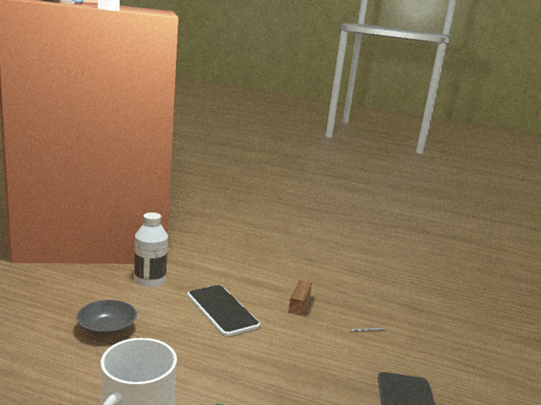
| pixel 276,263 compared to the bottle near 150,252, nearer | bottle near 150,252 |
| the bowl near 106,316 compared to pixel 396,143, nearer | bowl near 106,316 |
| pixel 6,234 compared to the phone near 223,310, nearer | phone near 223,310 |
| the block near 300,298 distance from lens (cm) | 94.6 |
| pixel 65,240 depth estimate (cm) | 101.8 |
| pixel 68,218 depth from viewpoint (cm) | 100.4 |
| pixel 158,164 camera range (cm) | 100.1 |
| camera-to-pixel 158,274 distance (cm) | 98.4 |
